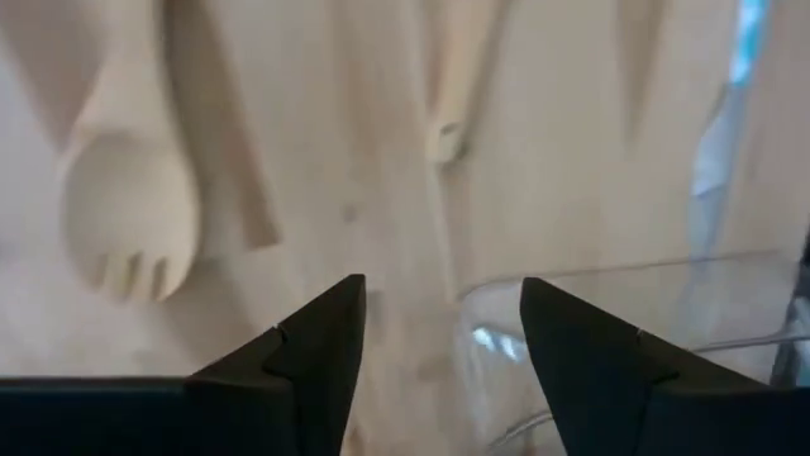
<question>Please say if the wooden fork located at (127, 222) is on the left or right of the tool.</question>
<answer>Left</answer>
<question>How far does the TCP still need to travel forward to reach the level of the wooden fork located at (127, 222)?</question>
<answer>93 millimetres</answer>
